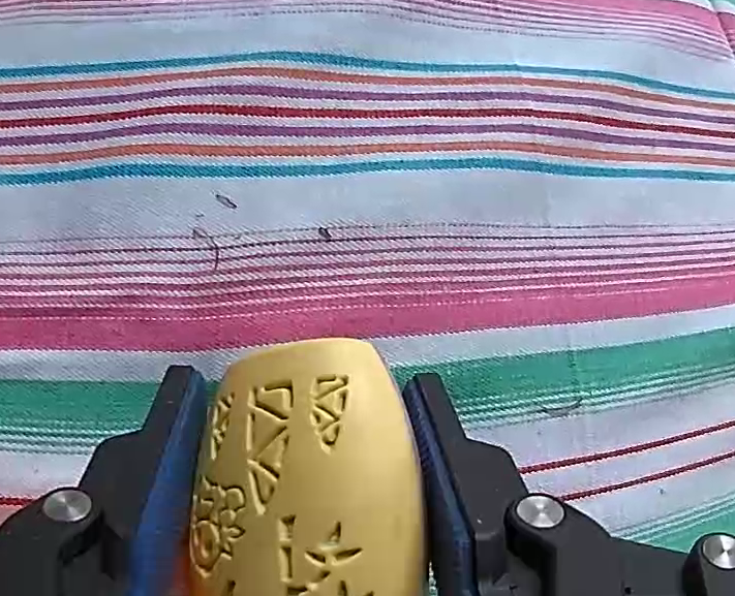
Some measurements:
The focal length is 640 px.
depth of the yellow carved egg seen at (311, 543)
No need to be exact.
~9 cm.
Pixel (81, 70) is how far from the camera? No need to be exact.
~15 cm.
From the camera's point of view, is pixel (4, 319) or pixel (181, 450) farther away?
Pixel (4, 319).
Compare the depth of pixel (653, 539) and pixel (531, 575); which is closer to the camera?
Pixel (531, 575).
